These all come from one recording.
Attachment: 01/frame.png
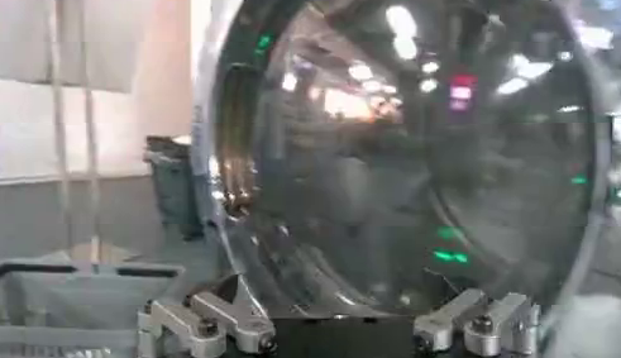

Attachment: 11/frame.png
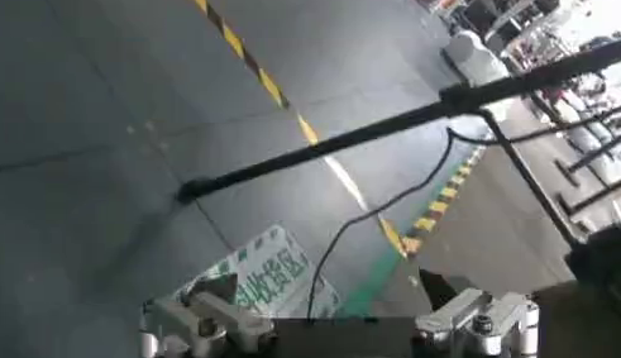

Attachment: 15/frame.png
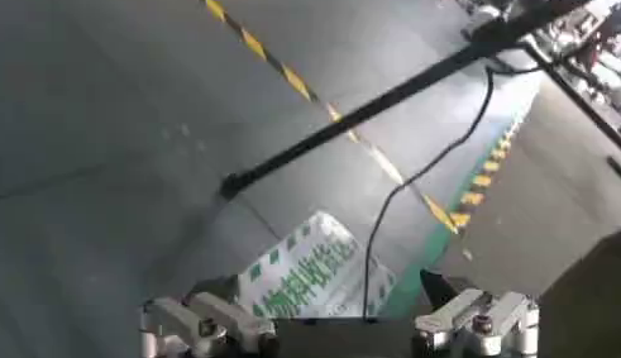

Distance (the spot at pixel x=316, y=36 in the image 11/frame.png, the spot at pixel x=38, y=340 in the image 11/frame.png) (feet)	5.1
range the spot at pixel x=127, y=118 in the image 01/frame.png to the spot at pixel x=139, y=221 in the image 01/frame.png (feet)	5.8
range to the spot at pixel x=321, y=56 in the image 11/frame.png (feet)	5.4
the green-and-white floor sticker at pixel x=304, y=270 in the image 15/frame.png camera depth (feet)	2.3
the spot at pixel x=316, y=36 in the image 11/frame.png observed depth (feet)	5.8
